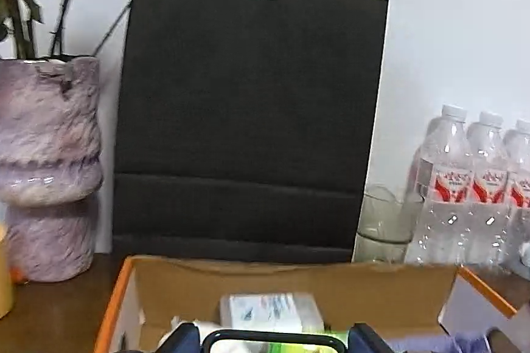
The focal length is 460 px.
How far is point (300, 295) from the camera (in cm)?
40.5
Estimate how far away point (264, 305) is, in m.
0.383
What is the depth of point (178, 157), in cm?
43.2
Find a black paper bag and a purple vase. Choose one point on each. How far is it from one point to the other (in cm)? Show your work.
Black paper bag: pixel (249, 101), depth ~ 42.5 cm
Purple vase: pixel (42, 126), depth ~ 38.7 cm
Difference in the image plane ~ 19.8 cm
Depth difference = 42.5 - 38.7 = 3.8 cm
Total distance = sqrt(difference in the image plane**2 + depth difference**2) = sqrt(19.8**2 + 3.8**2) = 20.2 cm
